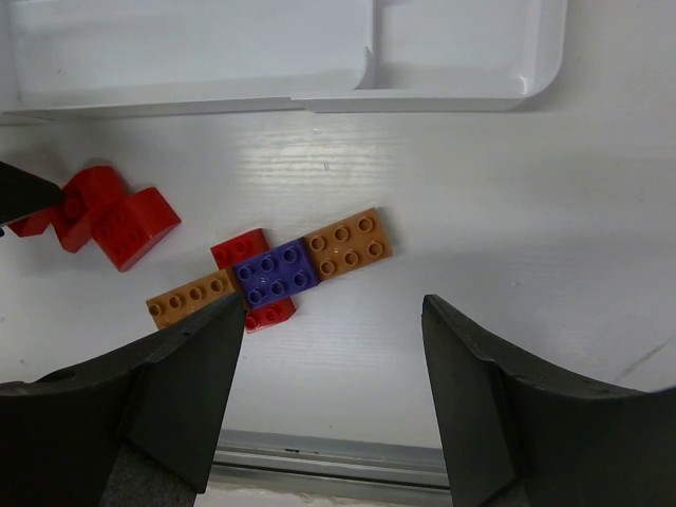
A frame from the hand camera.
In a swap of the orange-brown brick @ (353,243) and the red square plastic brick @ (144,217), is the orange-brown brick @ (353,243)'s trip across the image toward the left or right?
left
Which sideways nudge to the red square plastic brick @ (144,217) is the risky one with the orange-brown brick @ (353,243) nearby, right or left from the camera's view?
right
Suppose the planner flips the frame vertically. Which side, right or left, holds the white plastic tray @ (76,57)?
left
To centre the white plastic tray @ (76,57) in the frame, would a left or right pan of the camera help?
left
